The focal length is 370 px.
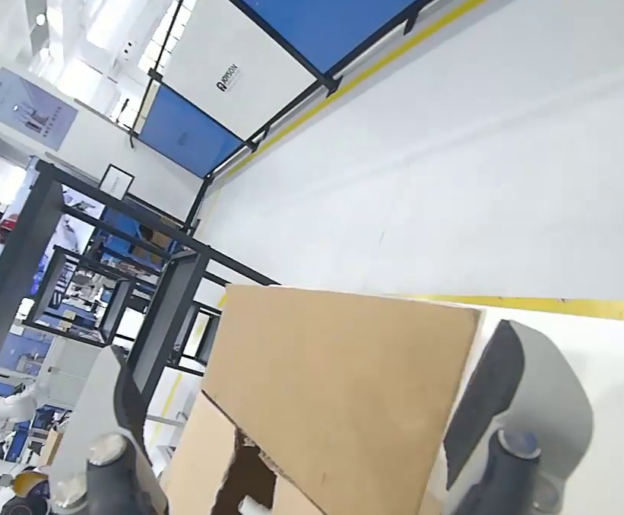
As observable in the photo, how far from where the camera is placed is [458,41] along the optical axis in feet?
6.229

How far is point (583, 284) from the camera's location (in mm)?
888

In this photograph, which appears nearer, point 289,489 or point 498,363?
point 498,363

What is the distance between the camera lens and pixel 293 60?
296.8 cm

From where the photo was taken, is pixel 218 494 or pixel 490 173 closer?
pixel 218 494

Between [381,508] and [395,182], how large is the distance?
1710 mm

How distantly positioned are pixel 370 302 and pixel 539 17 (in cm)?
186.7

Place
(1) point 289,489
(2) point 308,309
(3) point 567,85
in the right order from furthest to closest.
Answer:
(3) point 567,85 → (2) point 308,309 → (1) point 289,489

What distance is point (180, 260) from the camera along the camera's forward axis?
107.6 centimetres

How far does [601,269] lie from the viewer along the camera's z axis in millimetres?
868

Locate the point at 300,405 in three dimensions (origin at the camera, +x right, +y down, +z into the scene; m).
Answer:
(-0.008, 0.093, 0.218)

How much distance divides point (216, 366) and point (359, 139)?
2098 mm

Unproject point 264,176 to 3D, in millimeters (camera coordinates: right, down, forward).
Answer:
(-436, -684, 3402)

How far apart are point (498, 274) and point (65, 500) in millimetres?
1191

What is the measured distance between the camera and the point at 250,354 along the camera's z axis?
0.986ft

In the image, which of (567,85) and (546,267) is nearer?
(546,267)

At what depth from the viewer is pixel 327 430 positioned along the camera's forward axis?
0.192 meters

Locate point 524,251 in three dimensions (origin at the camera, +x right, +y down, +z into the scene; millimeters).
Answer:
(619, -11, 1063)

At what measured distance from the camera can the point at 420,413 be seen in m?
0.148

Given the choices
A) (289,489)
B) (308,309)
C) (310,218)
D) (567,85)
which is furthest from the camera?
(310,218)

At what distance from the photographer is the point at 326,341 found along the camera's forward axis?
0.722ft

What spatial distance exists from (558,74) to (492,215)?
1.869 feet

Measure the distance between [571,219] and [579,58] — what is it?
0.653m
